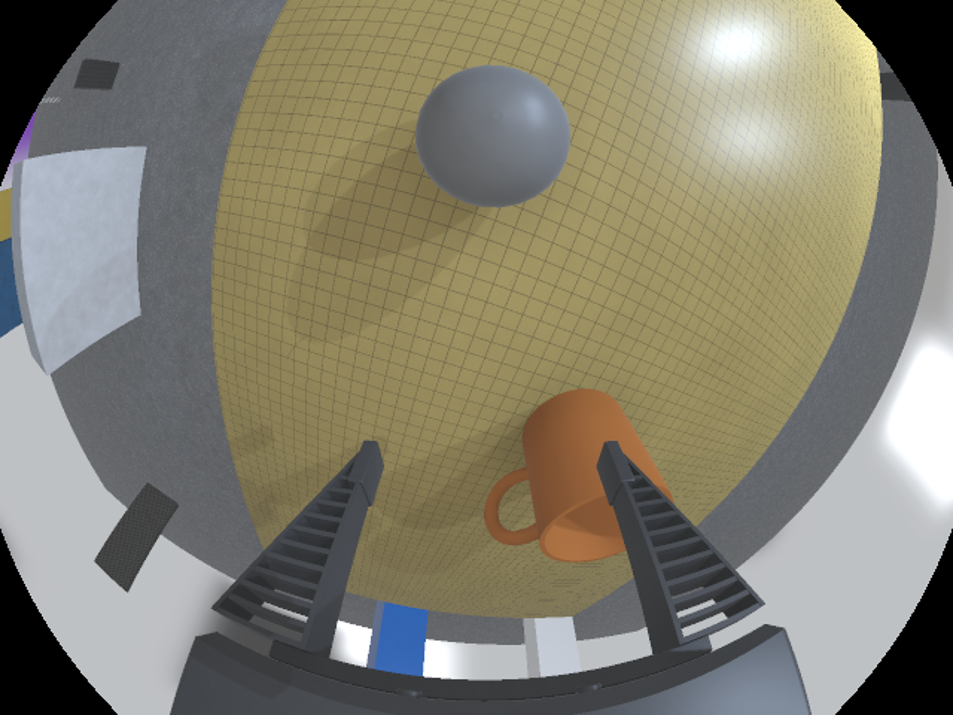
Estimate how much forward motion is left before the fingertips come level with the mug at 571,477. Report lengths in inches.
0.6in
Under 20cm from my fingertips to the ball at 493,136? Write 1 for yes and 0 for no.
1
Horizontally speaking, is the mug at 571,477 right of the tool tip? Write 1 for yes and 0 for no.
1
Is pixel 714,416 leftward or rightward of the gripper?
right
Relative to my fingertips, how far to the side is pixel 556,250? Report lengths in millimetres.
right: 38mm
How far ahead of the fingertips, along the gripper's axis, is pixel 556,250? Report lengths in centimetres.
8.8cm
